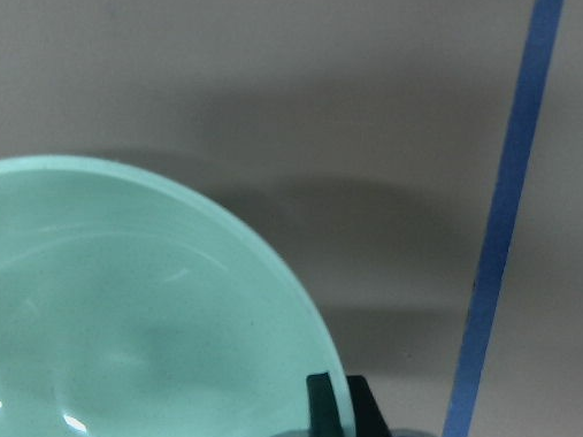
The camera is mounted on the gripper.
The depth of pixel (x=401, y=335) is 19.5 cm.
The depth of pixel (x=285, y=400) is 17.7 cm.
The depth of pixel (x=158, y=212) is 17.1 cm.
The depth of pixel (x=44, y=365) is 18.1 cm.
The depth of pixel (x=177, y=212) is 17.1 cm.
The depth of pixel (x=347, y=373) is 19.8 cm.
